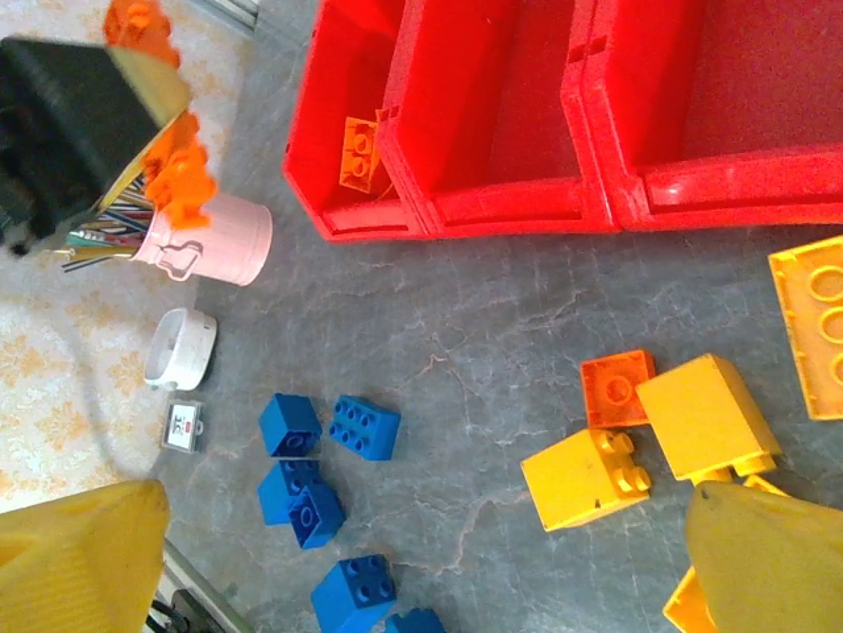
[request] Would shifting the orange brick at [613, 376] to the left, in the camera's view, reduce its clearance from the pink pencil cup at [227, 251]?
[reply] Yes
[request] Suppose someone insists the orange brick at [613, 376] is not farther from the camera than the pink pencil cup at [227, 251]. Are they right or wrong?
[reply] Right
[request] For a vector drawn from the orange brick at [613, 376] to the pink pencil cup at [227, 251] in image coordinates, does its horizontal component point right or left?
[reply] Left
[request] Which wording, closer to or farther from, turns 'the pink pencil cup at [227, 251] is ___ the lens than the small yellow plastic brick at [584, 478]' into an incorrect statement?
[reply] Closer to
